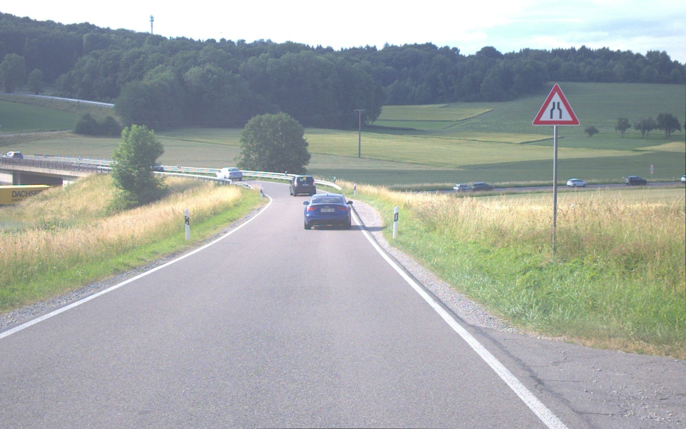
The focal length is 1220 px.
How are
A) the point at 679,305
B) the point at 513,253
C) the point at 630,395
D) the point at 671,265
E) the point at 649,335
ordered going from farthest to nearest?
the point at 513,253, the point at 671,265, the point at 679,305, the point at 649,335, the point at 630,395

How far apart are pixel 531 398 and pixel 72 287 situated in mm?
12060

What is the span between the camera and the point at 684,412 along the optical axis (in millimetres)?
8783

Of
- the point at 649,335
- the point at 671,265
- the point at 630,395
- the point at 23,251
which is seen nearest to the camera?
the point at 630,395

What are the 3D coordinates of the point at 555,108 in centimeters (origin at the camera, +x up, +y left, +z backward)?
(180, -381, -2172)

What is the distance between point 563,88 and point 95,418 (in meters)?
17.2

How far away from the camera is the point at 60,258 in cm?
2462

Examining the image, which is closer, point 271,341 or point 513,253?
point 271,341

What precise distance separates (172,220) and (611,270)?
28677 millimetres

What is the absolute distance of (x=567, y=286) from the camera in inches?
719

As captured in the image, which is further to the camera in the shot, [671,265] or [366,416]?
[671,265]

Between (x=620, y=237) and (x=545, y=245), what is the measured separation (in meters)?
4.98

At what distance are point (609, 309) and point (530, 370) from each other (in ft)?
12.3

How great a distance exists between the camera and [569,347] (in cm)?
1244

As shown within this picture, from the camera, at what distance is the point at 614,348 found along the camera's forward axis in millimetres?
12313

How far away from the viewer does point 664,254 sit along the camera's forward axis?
54.9 feet

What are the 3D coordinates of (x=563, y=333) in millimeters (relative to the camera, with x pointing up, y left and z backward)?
(-1393, -2539, -13924)

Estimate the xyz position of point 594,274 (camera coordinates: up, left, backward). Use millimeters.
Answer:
(-966, -3831, -18485)

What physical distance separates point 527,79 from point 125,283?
313 inches

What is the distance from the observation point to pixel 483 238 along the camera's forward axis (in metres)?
33.7

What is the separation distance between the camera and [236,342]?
12608mm

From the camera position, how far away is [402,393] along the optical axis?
30.8ft

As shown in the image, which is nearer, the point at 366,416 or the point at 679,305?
the point at 366,416
